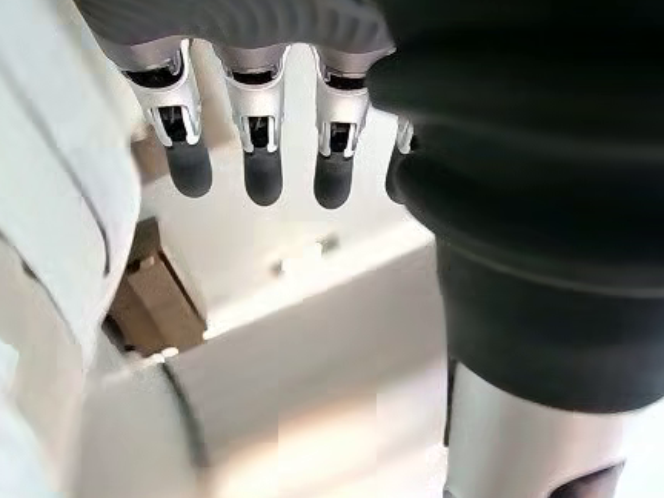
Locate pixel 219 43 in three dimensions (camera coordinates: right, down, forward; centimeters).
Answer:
(-2.0, -3.6, 8.7)

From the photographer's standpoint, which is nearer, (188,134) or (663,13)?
(663,13)

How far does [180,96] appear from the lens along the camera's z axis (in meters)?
0.133

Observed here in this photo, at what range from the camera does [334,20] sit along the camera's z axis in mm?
75

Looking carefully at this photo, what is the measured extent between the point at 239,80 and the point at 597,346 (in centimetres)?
11.2

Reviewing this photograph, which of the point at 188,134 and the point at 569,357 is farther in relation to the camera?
the point at 188,134

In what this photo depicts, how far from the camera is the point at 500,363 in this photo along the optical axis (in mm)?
62

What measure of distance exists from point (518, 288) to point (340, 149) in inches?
4.35

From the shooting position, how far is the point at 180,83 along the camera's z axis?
12.8 centimetres

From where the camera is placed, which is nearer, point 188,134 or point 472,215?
point 472,215

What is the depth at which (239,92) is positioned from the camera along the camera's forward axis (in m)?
0.143

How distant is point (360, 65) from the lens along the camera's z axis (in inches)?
4.82

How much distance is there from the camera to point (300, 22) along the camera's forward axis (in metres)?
0.077

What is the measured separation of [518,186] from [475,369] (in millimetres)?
25

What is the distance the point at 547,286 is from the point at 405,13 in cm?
3.5

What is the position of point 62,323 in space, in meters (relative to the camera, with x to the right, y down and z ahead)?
(-0.288, 0.080, 0.488)

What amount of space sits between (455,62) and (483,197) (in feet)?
0.049

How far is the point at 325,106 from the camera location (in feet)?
0.489

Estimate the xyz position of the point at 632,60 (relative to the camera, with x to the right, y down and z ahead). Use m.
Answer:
(0.026, -0.016, 0.046)

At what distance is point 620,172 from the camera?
4.9 cm
